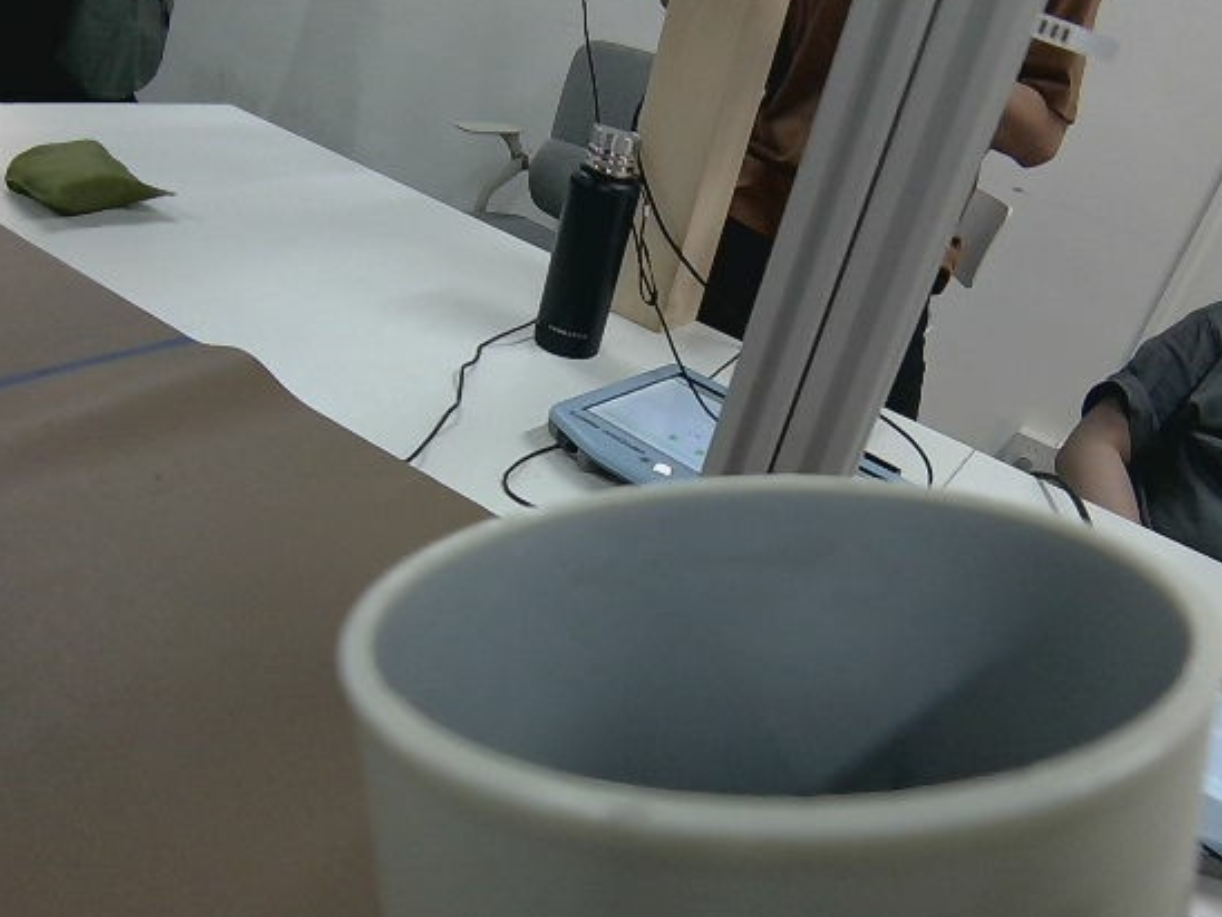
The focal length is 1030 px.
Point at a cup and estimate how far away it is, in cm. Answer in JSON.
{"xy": [790, 739], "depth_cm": 15.0}
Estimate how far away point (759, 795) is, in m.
0.153
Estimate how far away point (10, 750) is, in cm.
36.4
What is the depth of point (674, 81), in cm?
109.8
